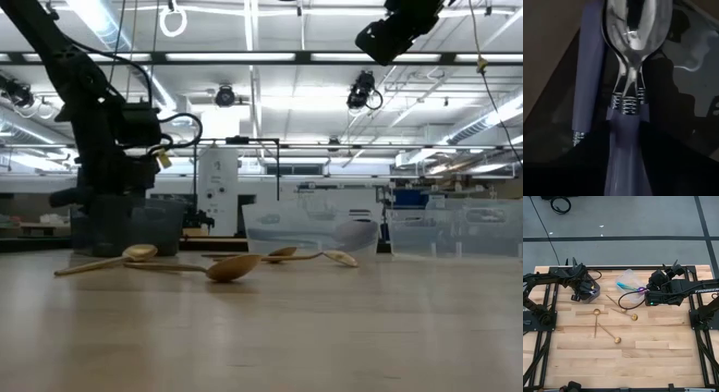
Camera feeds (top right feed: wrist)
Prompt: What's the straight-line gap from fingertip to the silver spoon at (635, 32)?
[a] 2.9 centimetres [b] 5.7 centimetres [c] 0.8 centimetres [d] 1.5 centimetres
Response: [b]

